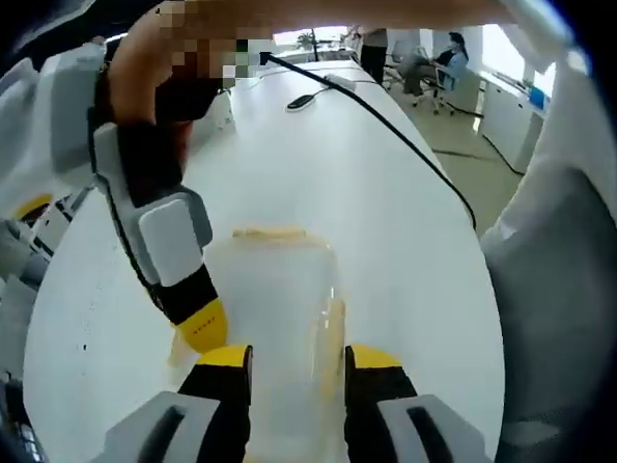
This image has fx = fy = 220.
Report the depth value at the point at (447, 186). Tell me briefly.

287 millimeters, roughly.

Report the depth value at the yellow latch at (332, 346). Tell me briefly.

180 millimeters, roughly.

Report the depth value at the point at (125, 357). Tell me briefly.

179 millimeters, roughly.

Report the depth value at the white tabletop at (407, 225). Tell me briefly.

252 millimeters, roughly.

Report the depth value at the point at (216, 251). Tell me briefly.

269 millimeters, roughly.

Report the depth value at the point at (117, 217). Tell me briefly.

60 millimeters, roughly.

